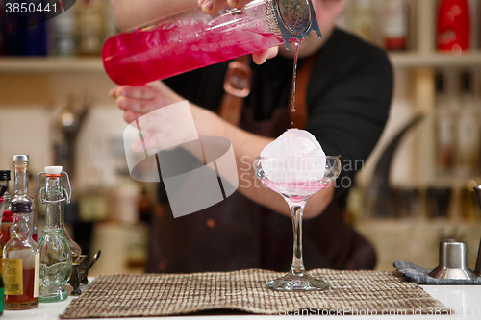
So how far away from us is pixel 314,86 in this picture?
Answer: ~1343 millimetres
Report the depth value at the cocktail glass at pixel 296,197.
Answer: ~901 millimetres
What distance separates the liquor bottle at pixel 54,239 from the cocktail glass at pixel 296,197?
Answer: ~291 millimetres
